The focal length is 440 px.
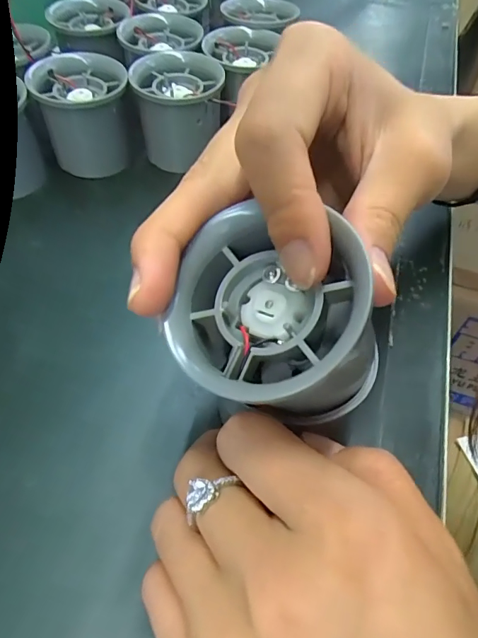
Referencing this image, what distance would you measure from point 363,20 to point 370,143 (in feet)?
1.31

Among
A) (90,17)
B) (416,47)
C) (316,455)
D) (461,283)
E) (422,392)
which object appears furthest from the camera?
(461,283)

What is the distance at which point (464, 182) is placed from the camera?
0.688ft

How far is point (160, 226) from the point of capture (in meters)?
0.12

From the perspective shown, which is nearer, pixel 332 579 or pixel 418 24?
pixel 332 579

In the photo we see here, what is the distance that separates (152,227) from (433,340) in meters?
0.16

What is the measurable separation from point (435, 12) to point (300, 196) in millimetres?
495

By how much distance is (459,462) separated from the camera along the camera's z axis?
34.7 cm

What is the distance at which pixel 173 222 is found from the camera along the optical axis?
0.390 ft

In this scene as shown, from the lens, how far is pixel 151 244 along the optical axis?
0.12m

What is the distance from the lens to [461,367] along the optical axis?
0.76 meters

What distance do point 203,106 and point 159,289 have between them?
0.608ft

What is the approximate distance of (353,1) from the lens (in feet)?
1.52

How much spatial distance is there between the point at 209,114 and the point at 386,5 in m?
0.34

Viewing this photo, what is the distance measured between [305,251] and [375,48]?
40.8cm

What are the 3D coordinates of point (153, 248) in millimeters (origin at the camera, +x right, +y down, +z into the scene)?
(-22, -18, 115)

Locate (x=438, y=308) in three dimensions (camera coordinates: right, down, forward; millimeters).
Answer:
(105, -5, 232)

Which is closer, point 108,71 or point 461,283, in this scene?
point 108,71

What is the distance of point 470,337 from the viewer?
69.5 centimetres

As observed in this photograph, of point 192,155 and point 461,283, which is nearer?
point 192,155

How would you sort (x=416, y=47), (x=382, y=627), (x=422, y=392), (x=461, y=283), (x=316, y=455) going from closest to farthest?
(x=382, y=627) < (x=316, y=455) < (x=422, y=392) < (x=416, y=47) < (x=461, y=283)

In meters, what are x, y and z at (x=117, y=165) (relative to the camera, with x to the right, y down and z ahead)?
(-0.077, -0.097, 0.279)

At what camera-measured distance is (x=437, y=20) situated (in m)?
0.45
